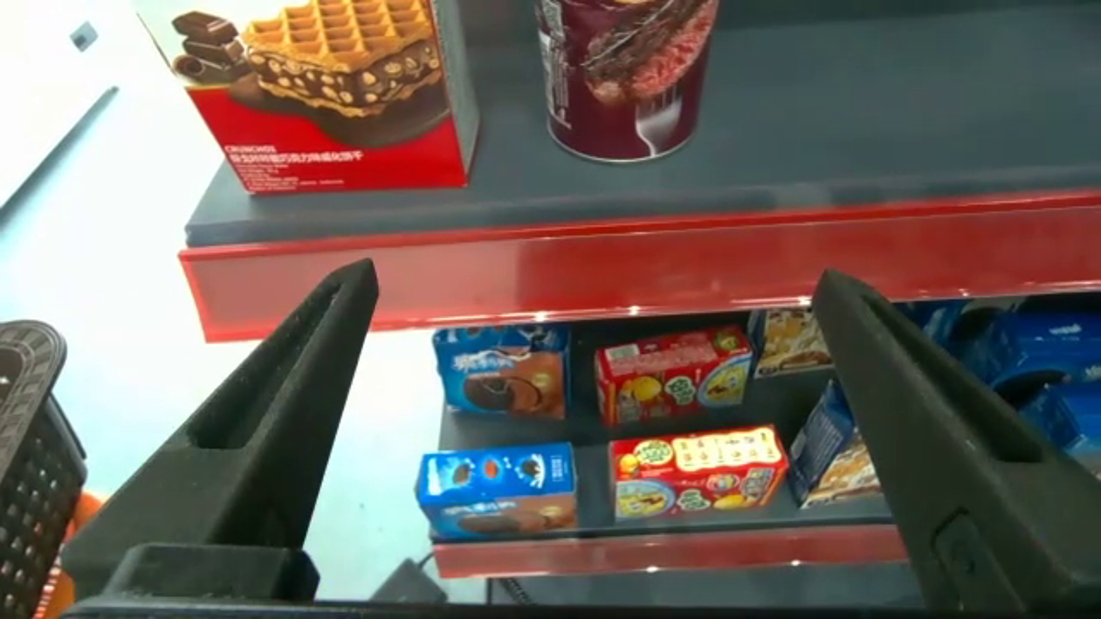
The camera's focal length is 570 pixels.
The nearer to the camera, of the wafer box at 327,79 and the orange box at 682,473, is the wafer box.
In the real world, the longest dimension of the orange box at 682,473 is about 14 cm.
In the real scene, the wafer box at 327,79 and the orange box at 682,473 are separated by 39 cm, point to point.
